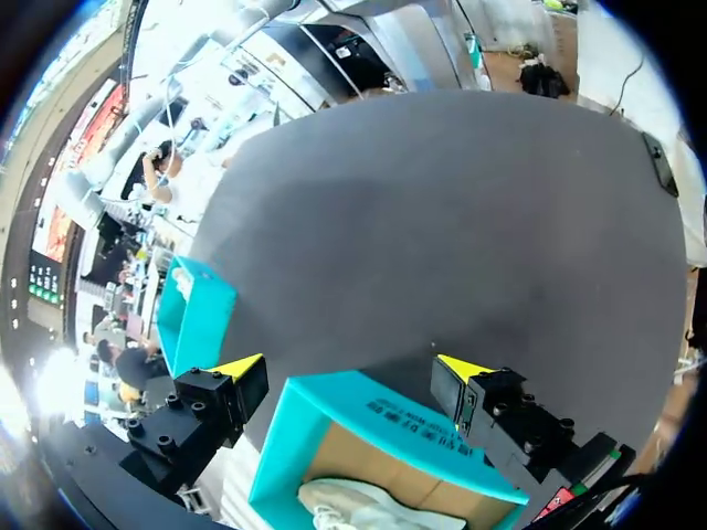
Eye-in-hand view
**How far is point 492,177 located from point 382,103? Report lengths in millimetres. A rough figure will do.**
approximately 381 millimeters

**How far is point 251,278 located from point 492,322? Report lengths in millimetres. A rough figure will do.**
approximately 548 millimeters

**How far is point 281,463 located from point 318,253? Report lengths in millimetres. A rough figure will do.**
approximately 394 millimeters

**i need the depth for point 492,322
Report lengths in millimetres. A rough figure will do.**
approximately 265 millimeters

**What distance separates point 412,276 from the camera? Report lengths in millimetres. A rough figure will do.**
approximately 347 millimeters

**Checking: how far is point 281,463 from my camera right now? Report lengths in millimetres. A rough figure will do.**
approximately 259 millimeters

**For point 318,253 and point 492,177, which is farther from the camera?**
point 318,253

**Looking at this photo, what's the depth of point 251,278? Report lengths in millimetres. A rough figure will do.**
approximately 575 millimeters

